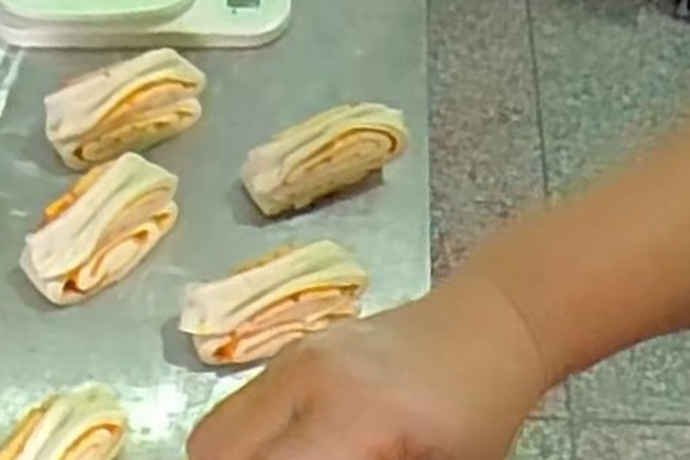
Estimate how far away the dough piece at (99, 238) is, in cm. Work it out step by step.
Opposite edges: (39, 293), (164, 168)
Physical span ≈ 10.2 cm
Apparent span = √((164 - 39)² + (293 - 168)²) = 177 px
Focal length ≈ 1050 px
Distance = focal length × physical span / apparent span = 1050 × 10.2 / 177 = 60.5 cm
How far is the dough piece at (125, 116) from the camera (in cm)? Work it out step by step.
Opposite edges: (46, 137), (204, 78)
Physical span ≈ 10.3 cm
Apparent span = √((204 - 46)² + (137 - 78)²) = 169 px
Distance = focal length × physical span / apparent span = 1050 × 10.3 / 169 = 64.0 cm
